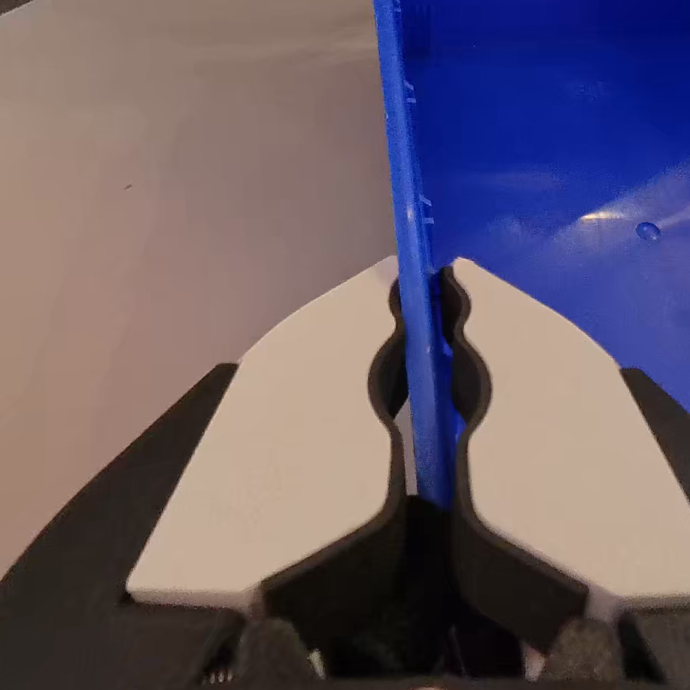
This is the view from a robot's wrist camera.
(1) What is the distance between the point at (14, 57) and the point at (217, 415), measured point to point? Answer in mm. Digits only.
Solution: 311
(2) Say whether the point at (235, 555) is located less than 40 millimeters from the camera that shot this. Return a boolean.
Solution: False
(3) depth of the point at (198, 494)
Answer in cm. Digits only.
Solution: 7.8
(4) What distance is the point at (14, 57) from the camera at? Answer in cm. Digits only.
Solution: 31.9
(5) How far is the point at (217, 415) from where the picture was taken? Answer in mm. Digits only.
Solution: 89
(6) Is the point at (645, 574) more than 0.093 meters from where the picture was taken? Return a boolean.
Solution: False
